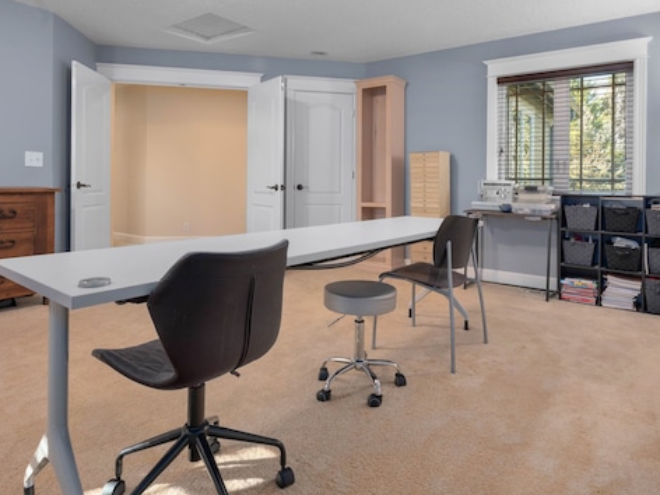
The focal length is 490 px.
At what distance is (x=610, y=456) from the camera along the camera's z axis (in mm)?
1768

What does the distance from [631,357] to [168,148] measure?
7.13 meters

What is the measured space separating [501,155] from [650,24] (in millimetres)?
1673

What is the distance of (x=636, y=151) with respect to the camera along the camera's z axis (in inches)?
162

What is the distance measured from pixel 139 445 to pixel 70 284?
625 mm

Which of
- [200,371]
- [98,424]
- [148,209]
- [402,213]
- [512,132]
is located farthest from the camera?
[148,209]

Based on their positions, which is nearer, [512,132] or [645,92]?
[645,92]

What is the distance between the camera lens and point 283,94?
5452 millimetres

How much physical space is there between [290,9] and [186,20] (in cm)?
108

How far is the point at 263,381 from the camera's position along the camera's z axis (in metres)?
2.52

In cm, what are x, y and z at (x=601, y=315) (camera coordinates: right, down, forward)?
(218, 54, 377)

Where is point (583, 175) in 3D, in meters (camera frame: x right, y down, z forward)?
(2.40, -0.68, 4.45)

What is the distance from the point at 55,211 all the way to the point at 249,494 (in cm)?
365

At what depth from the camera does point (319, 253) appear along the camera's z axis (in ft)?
5.68

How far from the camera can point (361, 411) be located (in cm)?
217

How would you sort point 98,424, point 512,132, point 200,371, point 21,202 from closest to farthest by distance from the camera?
point 200,371
point 98,424
point 21,202
point 512,132

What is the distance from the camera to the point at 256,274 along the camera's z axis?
134 centimetres

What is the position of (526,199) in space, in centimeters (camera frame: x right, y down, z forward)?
(184, -45, 443)

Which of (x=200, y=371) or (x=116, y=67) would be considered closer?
(x=200, y=371)

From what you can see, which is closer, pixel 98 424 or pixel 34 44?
pixel 98 424

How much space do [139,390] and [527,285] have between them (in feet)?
12.4

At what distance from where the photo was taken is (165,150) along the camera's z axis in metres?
7.97

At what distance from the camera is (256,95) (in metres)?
5.77
